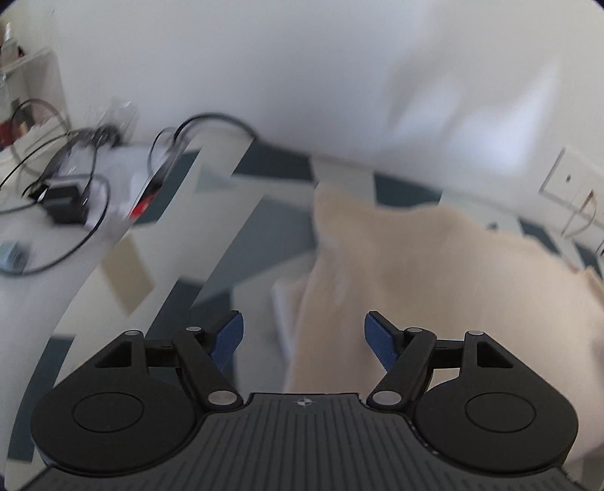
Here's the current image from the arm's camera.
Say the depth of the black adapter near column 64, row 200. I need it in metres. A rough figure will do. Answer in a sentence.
The camera sees the black adapter near column 64, row 200 at a depth of 0.26 metres.

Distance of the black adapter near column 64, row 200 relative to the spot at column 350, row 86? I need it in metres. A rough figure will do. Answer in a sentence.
distance from the spot at column 350, row 86 to the black adapter near column 64, row 200 is roughly 0.39 metres

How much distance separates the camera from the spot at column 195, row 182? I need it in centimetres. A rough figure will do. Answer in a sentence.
Along the camera's viewing axis, the spot at column 195, row 182 is 33 centimetres out.

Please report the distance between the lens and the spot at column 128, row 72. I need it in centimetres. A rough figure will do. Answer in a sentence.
In this image, the depth of the spot at column 128, row 72 is roughly 32 centimetres.

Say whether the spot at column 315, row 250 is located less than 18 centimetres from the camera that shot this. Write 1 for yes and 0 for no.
0

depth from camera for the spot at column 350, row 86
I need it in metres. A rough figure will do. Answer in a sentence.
The camera is separated from the spot at column 350, row 86 by 0.32 metres.

